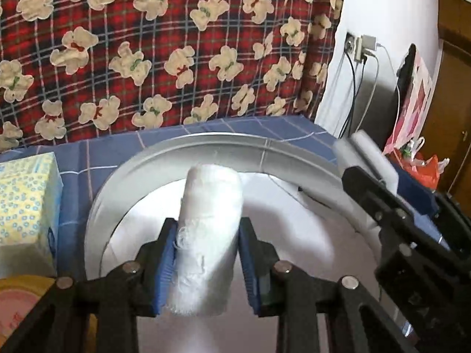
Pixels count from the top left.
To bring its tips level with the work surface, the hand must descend 7 centimetres.
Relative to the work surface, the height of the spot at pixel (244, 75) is 10 centimetres.
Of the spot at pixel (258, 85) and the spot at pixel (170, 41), the spot at pixel (170, 41) is higher.
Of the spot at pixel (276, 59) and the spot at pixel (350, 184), the spot at pixel (276, 59) is higher.
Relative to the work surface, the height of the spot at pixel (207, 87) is 7 centimetres.
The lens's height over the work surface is 17 centimetres.
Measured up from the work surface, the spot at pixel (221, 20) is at 21 centimetres.
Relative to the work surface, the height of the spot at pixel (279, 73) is 11 centimetres.
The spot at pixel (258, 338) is 0 centimetres above the work surface.
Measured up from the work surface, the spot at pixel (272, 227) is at 0 centimetres.
